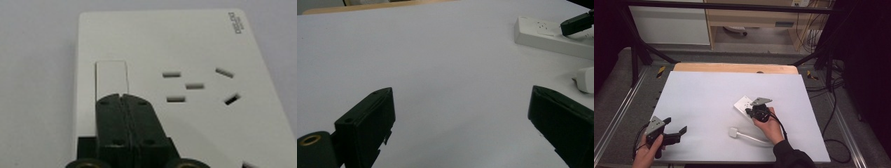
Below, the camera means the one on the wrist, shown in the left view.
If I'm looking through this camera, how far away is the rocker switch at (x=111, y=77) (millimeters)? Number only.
132
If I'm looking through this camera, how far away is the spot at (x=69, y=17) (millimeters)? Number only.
185
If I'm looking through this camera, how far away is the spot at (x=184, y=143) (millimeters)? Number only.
118
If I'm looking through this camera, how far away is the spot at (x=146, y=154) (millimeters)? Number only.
76
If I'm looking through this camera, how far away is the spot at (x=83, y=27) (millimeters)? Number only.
149
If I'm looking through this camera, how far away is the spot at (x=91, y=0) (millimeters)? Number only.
196
